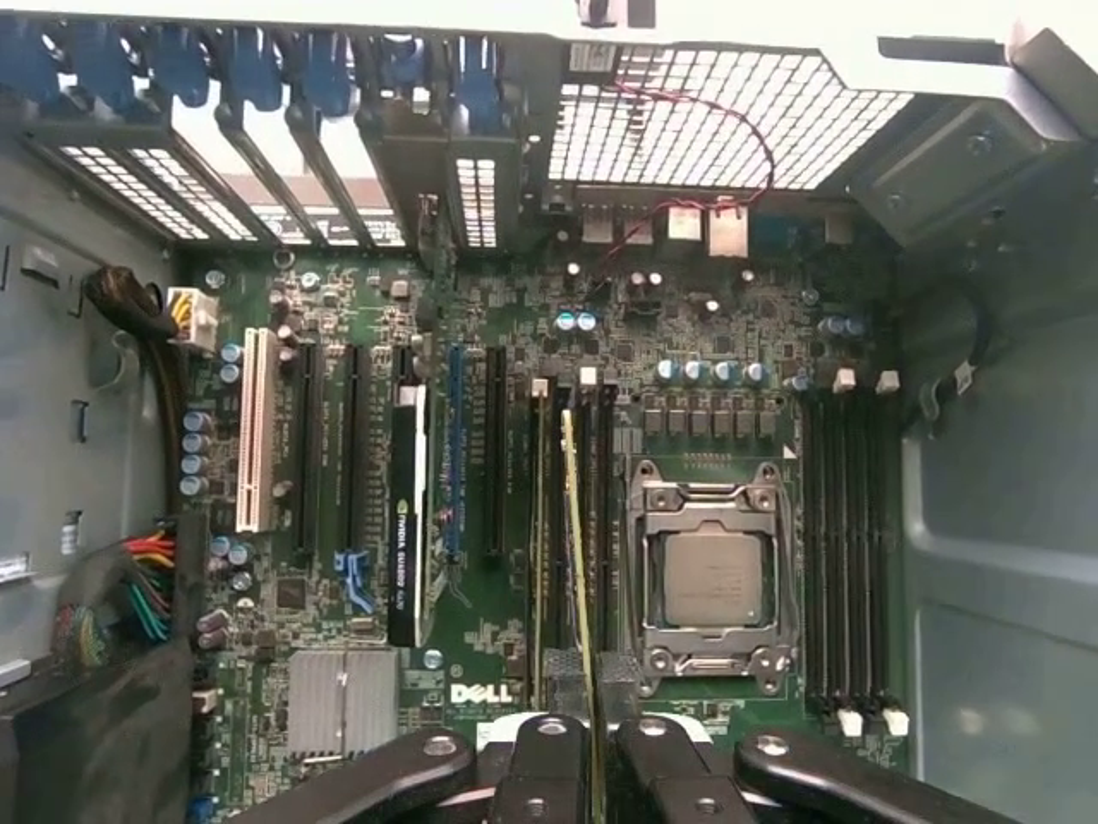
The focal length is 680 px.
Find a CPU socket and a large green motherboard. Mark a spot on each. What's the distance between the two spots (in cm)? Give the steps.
CPU socket: pixel (711, 545), depth: about 29.8 cm
Large green motherboard: pixel (680, 361), depth: about 31.0 cm
Gap across the image: about 8.2 cm
Depth gap = 31.0 - 29.8 = 1.2 cm
Distance = sqrt(gap across the image^2 + depth gap^2) = sqrt(8.2^2 + 1.2^2) = 8.3 cm
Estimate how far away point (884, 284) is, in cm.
31.9
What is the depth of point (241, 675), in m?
0.29
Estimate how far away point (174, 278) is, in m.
0.29
